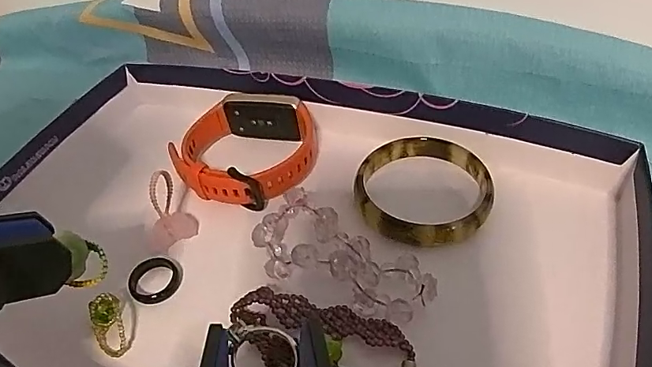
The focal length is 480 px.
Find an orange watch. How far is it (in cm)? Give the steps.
Pixel: (260, 116)
Endpoints: (196, 193), (305, 105)
Size in pixels = sqrt((305 - 196)^2 + (193 - 105)^2) = 140 px
Real size ≈ 6.8 cm
Distance = focal length * real size / size in pixels = 480 * 6.8 / 140 = 23.3 cm
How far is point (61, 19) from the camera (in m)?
0.406
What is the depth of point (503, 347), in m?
0.148
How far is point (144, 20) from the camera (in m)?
0.358
